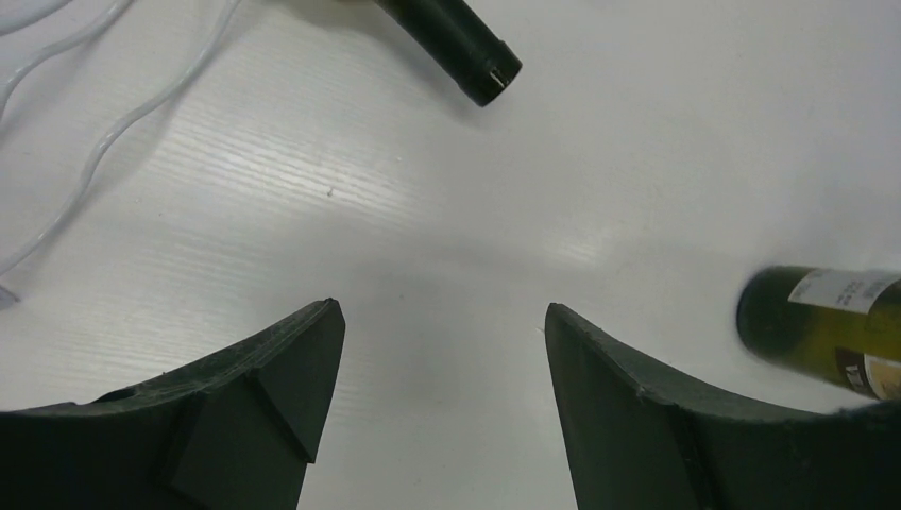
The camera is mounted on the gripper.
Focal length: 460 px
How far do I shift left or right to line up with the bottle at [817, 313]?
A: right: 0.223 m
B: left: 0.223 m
A
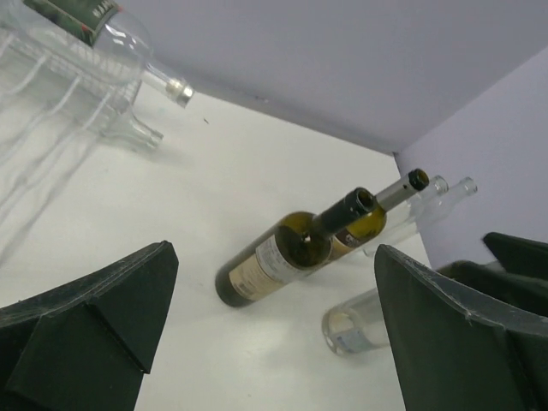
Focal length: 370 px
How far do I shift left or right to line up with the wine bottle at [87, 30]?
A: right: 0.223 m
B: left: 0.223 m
B
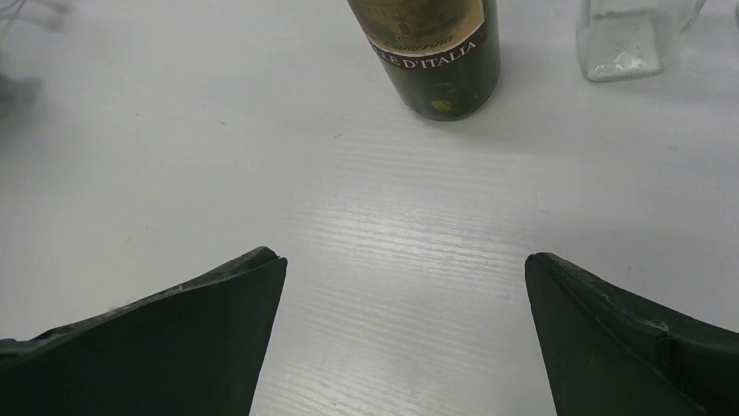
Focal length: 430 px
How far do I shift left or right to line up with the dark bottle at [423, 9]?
Right: 0.008 m.
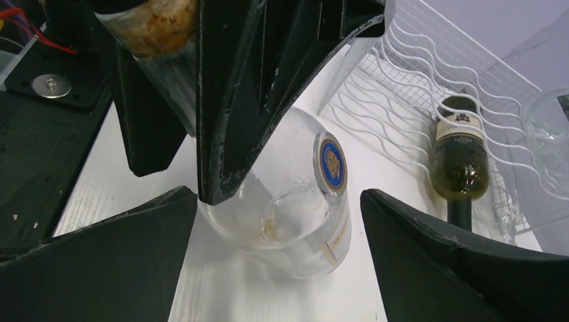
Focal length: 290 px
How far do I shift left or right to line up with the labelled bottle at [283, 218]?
Right: 0.003 m.
